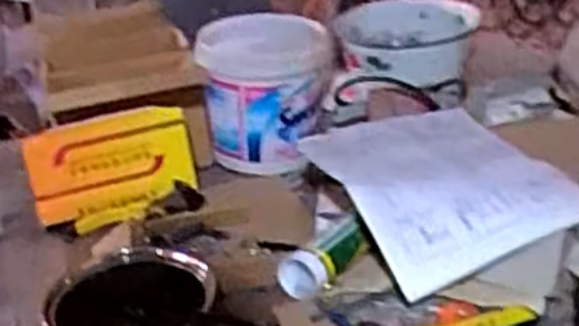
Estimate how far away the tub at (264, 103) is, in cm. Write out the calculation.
Edges: (264, 11), (264, 176)
Actual size ≈ 21.9 cm
Apparent size = 176 − 11 = 165 px
Focal length ≈ 900 px
Depth = focal length × actual size ÷ apparent size = 900 × 21.9 ÷ 165 = 119.5 cm
